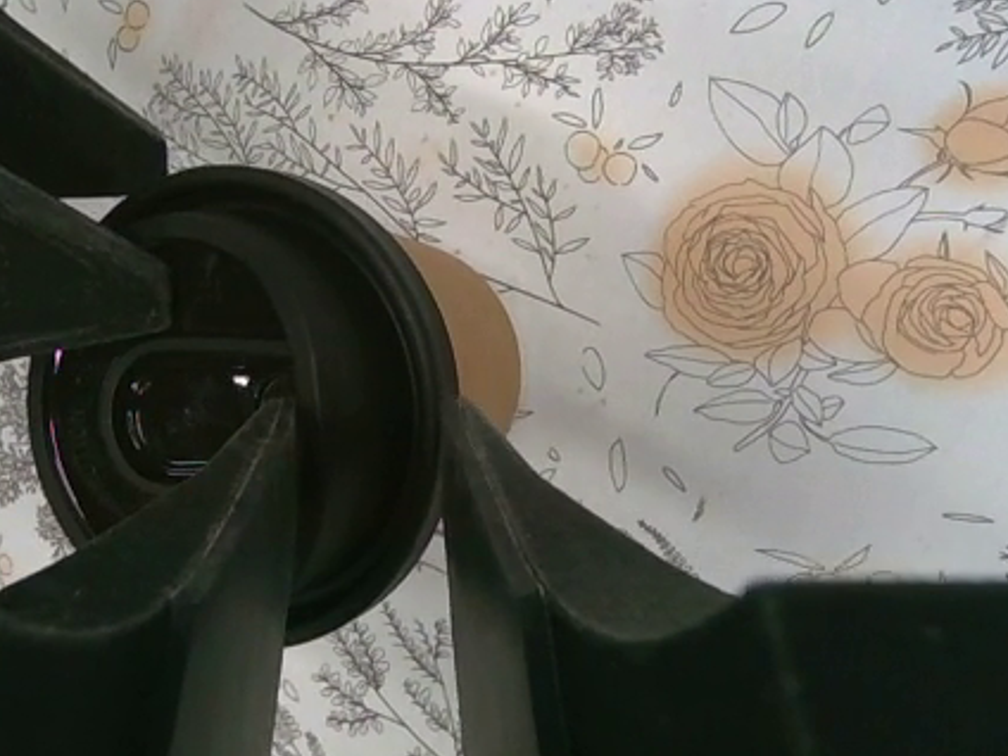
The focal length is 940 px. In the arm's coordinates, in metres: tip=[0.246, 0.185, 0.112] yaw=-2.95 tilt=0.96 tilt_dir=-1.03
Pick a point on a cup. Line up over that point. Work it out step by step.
Cup: pixel (479, 343)
Going straight down, the gripper lands at: (370, 420)
Error right in the image ≈ -0.015 m, ignoring height (the point only appears right of the landing spot because of the viewpoint)
Error up in the image ≈ 0.009 m
Image right, in the arm's axes = (cos(yaw), sin(yaw)) = (cos(-2.95), sin(-2.95)) = (-0.982, -0.190)
Image up, in the arm's axes = (-sin(yaw), cos(yaw)) = (0.190, -0.982)
Move = error right · image right + error up · image up = -0.015 · (-0.982, -0.190) + 0.009 · (0.190, -0.982) = (0.016, -0.006) m
New position = tip + move = (0.246, 0.185) + (0.016, -0.006) = (0.262, 0.179) m
Length of the move = √(0.016² + (-0.006)²) = 0.017 m
Lined up before moving (within 0.02 m)? 0.017 < 0.02, so yes
